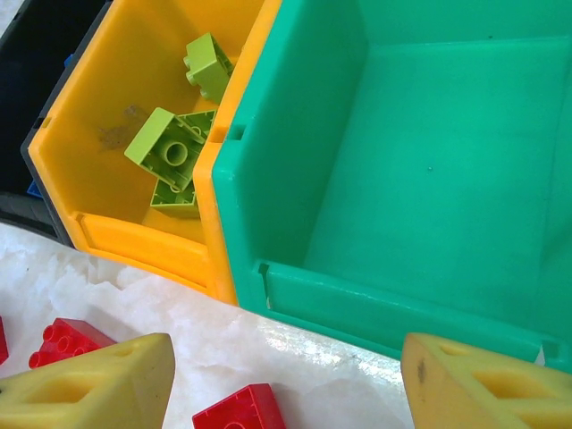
Q: If someone blew on the green bin at pixel (384, 304) from the side facing the middle of the photo, which way would it drift in the image, left or right?
A: Right
Q: Reading the photo left to right like a line of English text, do you come to the green bin at pixel (384, 304) before or after the photo's centre?
A: After
